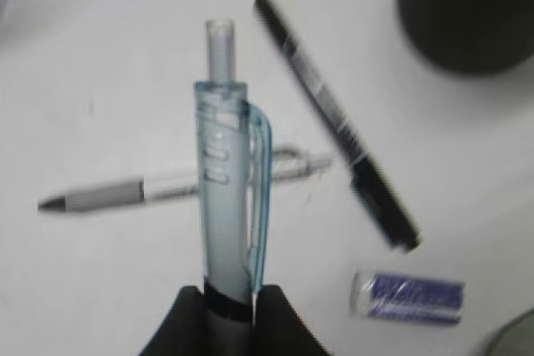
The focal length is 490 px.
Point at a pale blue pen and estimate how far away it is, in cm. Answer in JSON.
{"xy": [235, 231], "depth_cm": 10.6}
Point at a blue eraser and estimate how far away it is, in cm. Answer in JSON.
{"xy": [382, 296], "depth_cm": 23.2}
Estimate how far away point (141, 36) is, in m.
0.243
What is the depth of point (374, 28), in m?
0.236
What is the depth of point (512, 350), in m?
0.224
